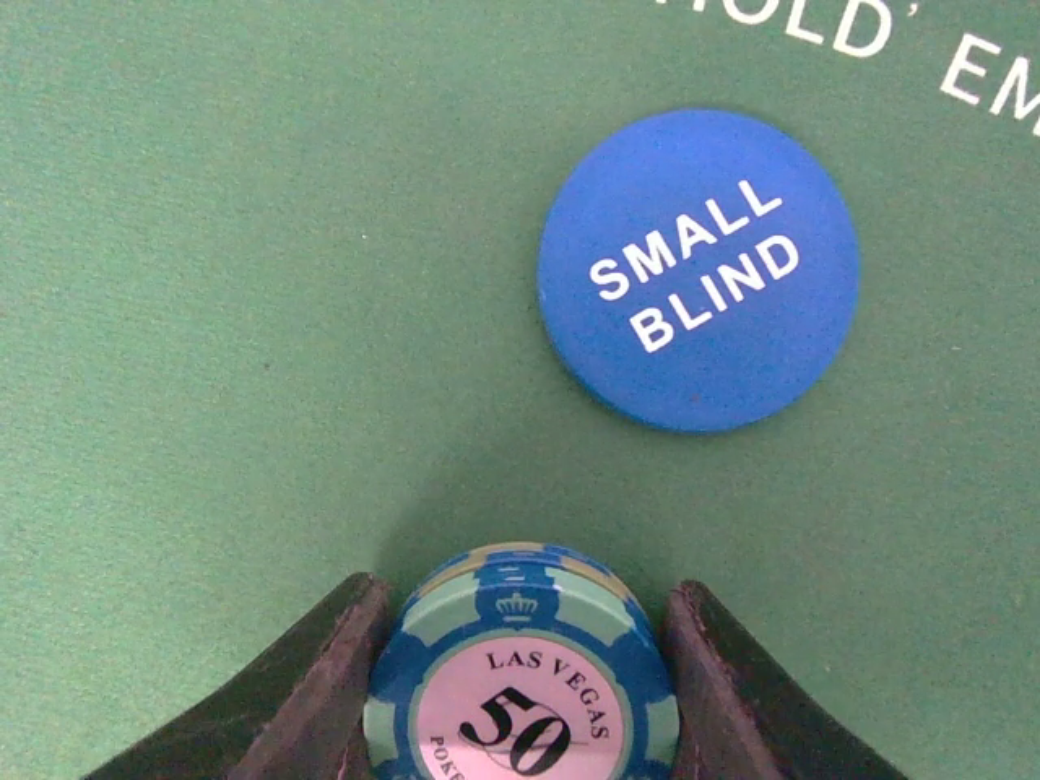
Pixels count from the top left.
gripper aperture needed for the blue disc at (x=699, y=259), in centimetres? -> 4.8 centimeters.
Tell me the distance between the blue disc at (x=699, y=259) and the chip at (x=517, y=670). Measure in centimetres. -> 6.3 centimeters.
Please tell me the depth of the chip at (x=517, y=670) as seen from the camera. Measure in centimetres. -> 7.7 centimeters.
